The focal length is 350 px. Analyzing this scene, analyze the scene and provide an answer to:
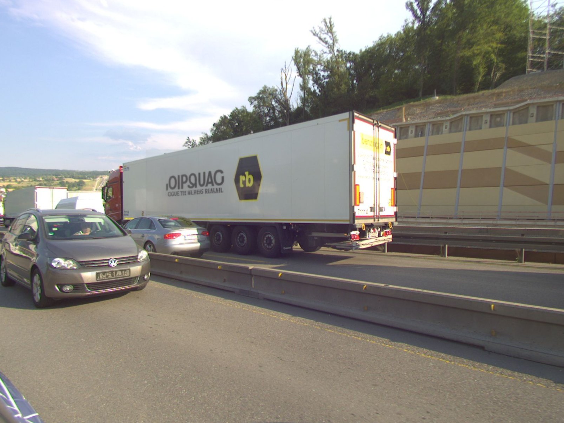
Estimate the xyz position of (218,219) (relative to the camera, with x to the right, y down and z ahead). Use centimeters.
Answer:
(-233, 30, 1276)

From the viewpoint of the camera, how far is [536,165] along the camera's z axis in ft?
138

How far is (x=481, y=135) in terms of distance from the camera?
4635cm

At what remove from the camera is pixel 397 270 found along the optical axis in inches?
338

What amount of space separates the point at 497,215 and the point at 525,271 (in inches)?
1470

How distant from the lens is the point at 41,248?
20.2 feet

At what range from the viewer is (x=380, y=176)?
401 inches

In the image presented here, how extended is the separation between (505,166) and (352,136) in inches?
1734

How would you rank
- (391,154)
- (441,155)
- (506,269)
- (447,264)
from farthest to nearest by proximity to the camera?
(441,155) → (391,154) → (447,264) → (506,269)

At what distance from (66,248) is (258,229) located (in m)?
6.49

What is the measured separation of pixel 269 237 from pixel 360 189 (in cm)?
335

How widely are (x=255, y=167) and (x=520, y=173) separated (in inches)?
1720

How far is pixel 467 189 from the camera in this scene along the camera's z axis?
153 feet

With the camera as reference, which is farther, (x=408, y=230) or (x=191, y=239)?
(x=408, y=230)

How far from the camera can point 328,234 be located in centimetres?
1011

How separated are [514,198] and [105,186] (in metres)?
44.9

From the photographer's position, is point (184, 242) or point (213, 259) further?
point (213, 259)

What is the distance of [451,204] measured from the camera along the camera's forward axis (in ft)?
156

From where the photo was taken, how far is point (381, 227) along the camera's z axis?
1056 cm

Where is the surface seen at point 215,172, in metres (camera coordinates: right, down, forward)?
(-2.43, -1.37, 12.84)

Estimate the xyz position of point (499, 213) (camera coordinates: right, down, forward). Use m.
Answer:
(27.08, 0.20, 43.91)

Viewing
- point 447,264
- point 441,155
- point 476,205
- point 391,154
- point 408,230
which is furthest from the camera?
point 441,155

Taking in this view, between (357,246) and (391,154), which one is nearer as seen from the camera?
(357,246)
